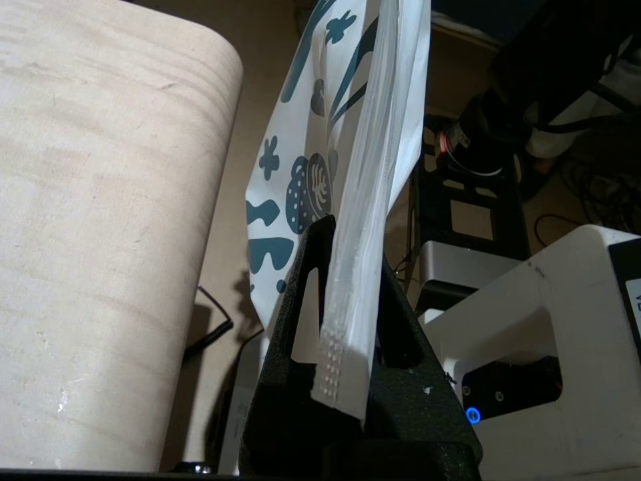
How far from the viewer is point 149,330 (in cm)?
20.5

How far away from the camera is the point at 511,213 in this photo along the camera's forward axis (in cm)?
58.2

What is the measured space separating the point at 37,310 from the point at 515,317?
30.5 cm

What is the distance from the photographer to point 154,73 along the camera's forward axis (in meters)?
0.28

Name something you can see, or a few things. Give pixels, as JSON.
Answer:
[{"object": "zip strip", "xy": [365, 200]}]

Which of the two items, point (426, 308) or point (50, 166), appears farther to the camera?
point (426, 308)

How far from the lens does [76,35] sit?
270 mm

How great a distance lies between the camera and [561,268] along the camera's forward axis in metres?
0.29

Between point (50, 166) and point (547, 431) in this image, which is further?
point (547, 431)

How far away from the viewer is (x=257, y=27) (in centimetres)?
153.1

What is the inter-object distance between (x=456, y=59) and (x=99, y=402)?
1.40 meters

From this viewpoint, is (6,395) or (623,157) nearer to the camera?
(6,395)

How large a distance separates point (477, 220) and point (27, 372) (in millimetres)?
509

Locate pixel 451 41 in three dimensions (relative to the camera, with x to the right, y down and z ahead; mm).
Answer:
(376, -573, 1282)

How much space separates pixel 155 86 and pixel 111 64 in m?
0.03

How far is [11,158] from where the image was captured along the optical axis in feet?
0.71

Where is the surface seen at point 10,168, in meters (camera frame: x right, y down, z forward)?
(-0.159, -0.037, 0.215)

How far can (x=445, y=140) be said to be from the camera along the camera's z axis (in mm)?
586
